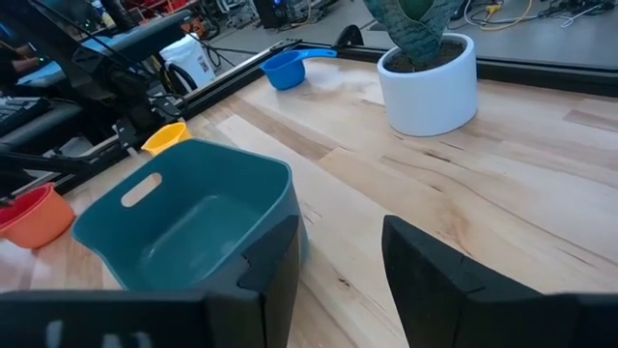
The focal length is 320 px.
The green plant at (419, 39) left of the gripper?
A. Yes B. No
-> B
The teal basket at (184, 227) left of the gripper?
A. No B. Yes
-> B
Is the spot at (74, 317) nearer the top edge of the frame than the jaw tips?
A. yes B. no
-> B
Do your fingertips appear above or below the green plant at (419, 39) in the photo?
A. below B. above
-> A
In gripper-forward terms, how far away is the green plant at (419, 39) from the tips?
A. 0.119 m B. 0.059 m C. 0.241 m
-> C
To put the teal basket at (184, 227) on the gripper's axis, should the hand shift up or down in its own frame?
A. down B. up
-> A
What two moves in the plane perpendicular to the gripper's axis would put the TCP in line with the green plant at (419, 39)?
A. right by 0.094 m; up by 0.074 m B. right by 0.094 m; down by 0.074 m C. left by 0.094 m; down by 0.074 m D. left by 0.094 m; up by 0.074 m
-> A
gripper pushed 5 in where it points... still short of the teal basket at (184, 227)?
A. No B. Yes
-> B
